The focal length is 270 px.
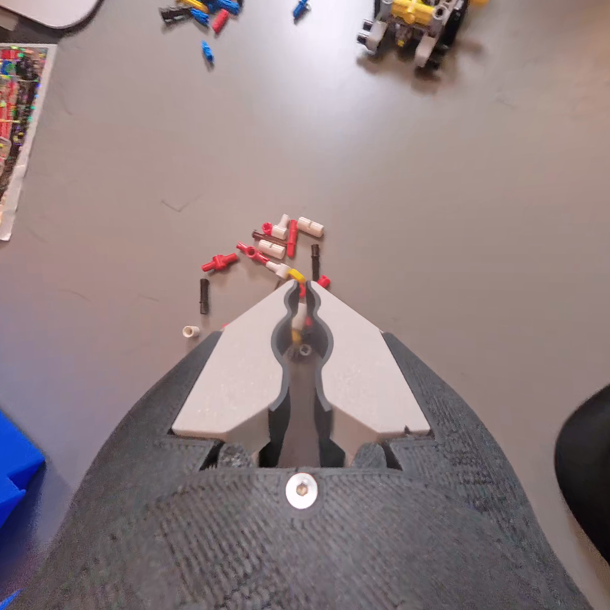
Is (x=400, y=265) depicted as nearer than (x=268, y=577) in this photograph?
No

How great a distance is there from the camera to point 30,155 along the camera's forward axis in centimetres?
20.7

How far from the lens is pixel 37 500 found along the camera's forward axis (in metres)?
0.179

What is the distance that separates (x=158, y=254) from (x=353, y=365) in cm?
16.6

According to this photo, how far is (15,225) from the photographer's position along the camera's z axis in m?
0.203

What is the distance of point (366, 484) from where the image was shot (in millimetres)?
51

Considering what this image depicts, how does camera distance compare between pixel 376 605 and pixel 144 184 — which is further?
pixel 144 184

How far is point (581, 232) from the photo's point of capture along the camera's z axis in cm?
15.6

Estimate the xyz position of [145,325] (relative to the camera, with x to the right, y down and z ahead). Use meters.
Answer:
(-0.110, 0.014, 0.183)

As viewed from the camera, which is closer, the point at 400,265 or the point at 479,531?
the point at 479,531

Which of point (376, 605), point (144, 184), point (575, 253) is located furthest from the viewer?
point (144, 184)

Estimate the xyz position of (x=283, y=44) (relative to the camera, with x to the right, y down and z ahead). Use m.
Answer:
(-0.015, -0.184, 0.191)

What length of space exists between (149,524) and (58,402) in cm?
20.4

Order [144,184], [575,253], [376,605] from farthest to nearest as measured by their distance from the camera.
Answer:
1. [144,184]
2. [575,253]
3. [376,605]

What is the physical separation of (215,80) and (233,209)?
9.9 centimetres

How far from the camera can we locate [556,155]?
16.2 cm

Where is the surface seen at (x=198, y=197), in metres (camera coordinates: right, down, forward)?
(-0.075, -0.075, 0.188)

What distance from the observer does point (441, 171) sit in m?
0.170

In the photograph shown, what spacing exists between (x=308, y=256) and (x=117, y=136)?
0.173 meters

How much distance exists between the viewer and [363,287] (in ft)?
0.553

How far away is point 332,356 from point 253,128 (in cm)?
17.8

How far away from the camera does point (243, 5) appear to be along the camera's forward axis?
0.198 m

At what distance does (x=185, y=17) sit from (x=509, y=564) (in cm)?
32.7
